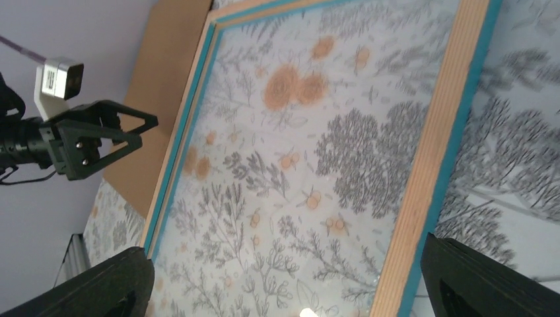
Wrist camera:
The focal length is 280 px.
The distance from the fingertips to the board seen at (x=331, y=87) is 17.4 cm.
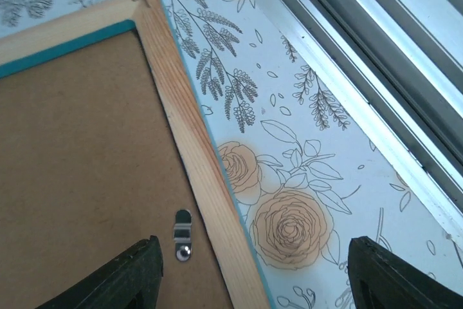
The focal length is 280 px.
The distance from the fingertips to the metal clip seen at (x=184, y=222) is 5.0 cm.
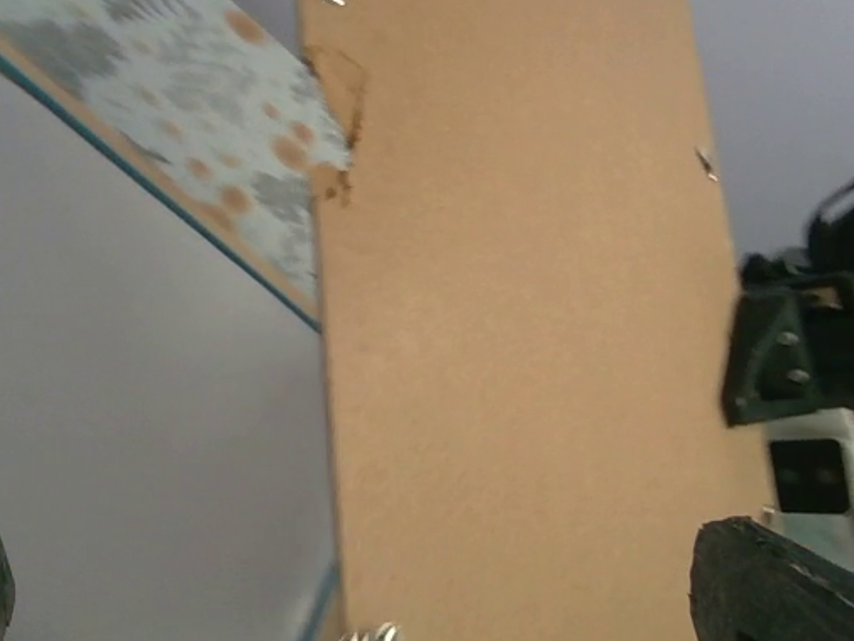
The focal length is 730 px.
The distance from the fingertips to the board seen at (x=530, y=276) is 17.9 cm.
